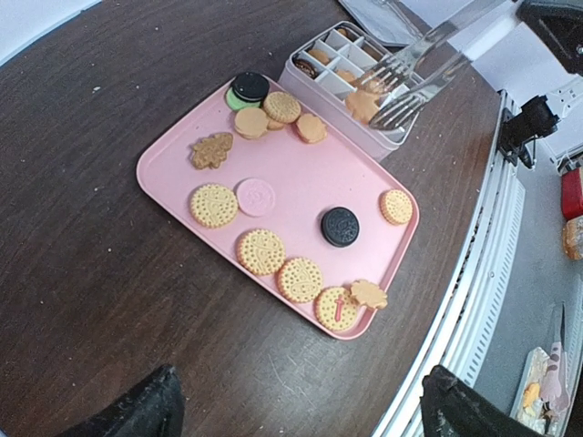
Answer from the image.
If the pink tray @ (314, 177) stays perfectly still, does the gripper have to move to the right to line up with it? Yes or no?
Yes
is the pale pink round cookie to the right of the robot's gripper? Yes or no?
No
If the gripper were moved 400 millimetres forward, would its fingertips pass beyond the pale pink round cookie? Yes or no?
Yes
